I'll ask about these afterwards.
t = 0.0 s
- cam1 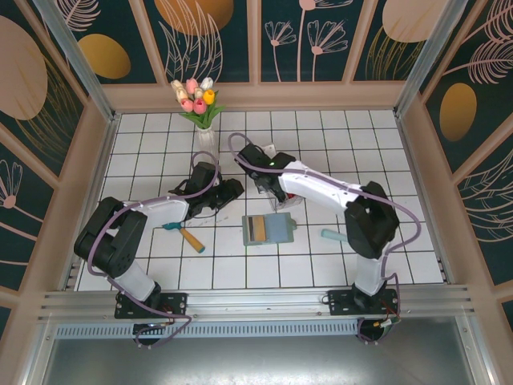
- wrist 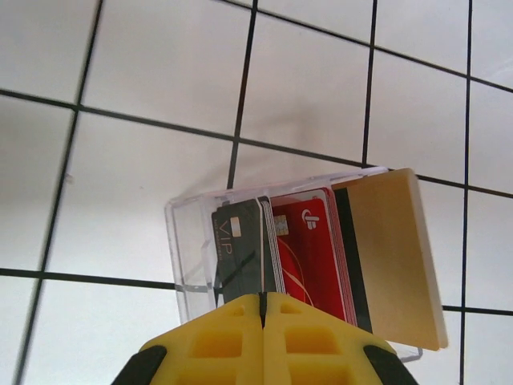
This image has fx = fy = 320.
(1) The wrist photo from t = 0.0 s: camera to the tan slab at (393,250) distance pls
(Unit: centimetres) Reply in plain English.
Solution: It's roughly 15.9 cm from the lens.
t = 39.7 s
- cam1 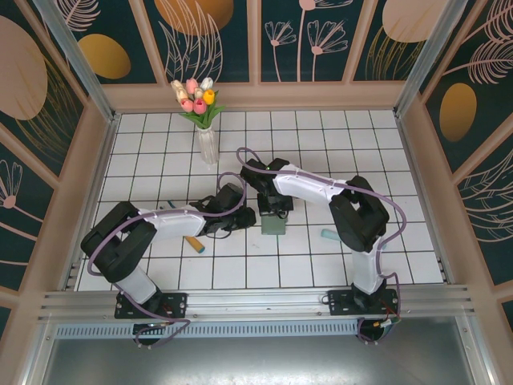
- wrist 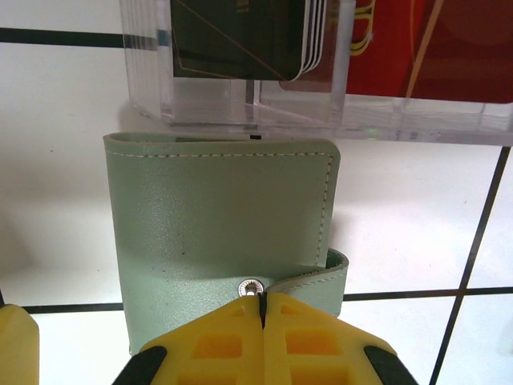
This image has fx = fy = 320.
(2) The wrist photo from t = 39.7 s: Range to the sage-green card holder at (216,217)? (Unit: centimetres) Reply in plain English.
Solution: 9.5 cm, roughly.
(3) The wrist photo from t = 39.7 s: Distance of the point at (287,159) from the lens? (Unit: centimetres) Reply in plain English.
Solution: It's about 9.1 cm away.
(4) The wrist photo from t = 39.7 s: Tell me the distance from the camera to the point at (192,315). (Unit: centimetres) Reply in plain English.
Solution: Close to 10.8 cm.
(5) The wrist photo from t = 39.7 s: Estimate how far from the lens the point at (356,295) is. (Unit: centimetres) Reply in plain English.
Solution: Its depth is about 14.2 cm.
